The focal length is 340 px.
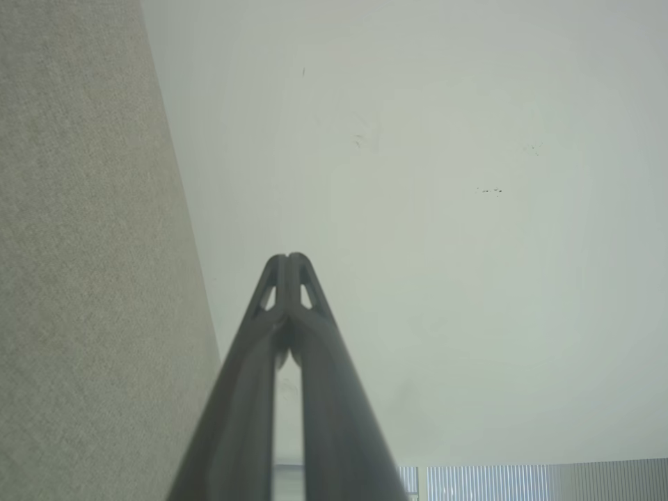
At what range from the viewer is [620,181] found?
0.625 meters

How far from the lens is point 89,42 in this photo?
0.637ft

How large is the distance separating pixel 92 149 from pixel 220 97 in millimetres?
354

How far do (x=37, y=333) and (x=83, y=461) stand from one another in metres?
0.096

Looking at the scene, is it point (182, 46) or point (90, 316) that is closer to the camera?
point (90, 316)

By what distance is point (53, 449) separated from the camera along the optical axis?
171 millimetres

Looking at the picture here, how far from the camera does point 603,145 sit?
0.587m

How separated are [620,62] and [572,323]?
56.0cm

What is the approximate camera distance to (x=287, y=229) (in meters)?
0.651

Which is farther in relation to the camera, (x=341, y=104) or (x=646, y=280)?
(x=646, y=280)

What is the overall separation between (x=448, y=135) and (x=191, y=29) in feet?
1.400

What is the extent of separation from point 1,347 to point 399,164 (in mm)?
562

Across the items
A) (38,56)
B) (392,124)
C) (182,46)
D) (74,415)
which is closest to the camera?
(38,56)

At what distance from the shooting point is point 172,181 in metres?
0.322

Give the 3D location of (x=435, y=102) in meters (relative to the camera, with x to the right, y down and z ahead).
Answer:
(0.160, -0.233, 0.542)

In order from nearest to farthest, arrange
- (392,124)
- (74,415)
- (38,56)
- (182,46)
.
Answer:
(38,56), (74,415), (182,46), (392,124)

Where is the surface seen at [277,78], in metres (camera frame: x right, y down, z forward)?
(-0.086, -0.260, 0.500)

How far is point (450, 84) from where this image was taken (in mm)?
528

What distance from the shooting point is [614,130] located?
1.879 feet

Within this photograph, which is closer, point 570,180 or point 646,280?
point 570,180

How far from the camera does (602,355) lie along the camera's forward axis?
0.862 meters

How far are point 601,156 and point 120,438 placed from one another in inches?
30.34

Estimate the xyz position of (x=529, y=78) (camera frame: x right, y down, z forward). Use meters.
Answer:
(0.295, -0.262, 0.525)
